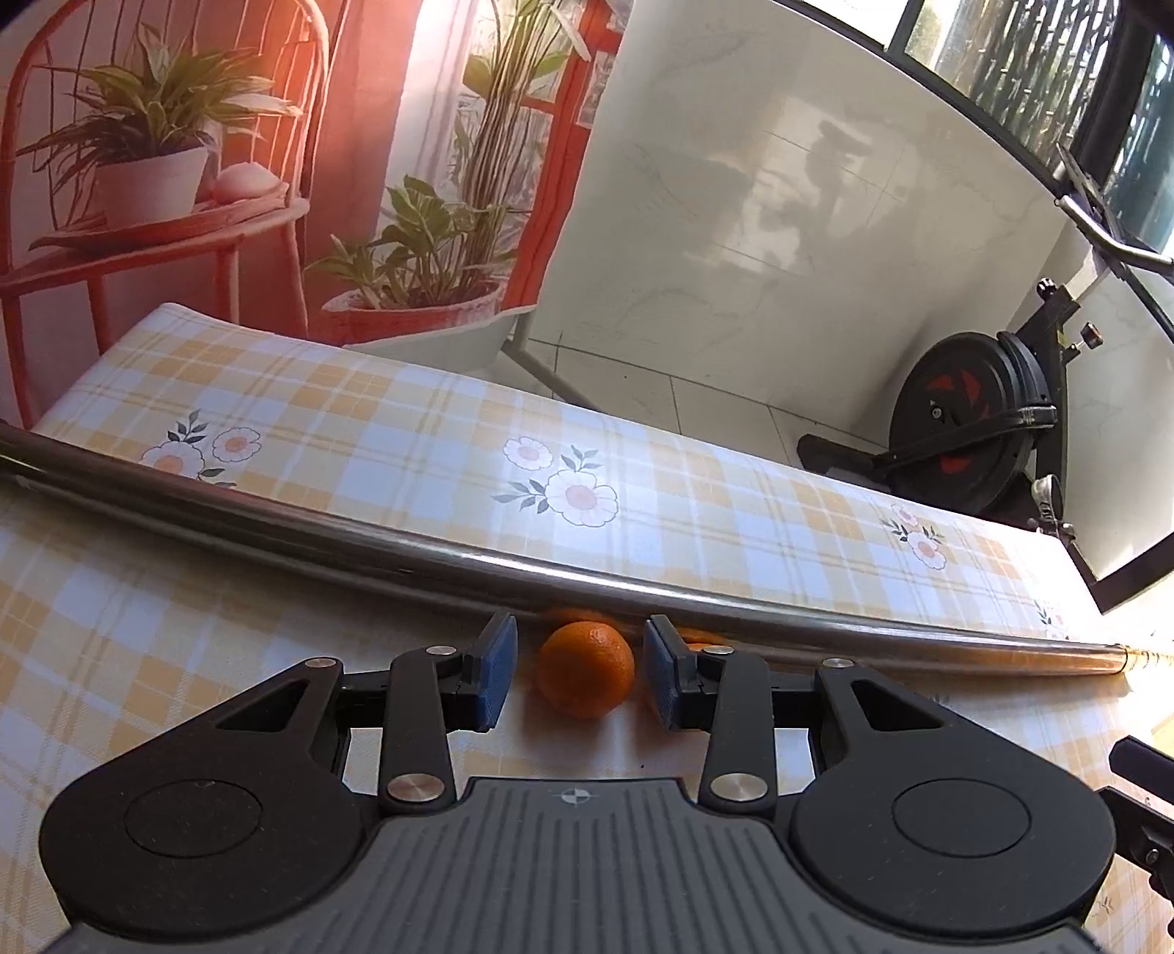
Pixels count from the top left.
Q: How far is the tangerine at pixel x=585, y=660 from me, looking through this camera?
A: I'd say 18.5 cm.
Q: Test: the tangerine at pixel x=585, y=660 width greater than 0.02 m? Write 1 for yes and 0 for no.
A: 1
